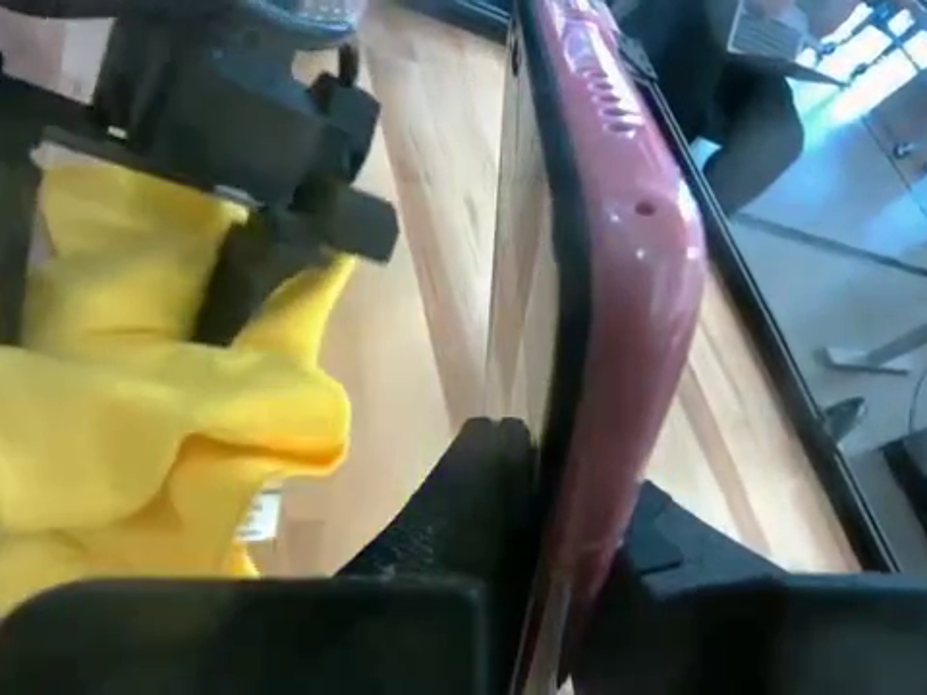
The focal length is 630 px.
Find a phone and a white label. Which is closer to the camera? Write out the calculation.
Phone: pixel (601, 253), depth ≈ 5.6 cm
White label: pixel (261, 528), depth ≈ 25.7 cm
Comparison: 5.6 < 25.7
Closer to the camera: phone
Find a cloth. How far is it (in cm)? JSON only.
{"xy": [107, 435], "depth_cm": 21.3}
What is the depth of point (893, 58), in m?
3.238
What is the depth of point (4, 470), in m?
0.198
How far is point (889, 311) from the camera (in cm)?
303.4
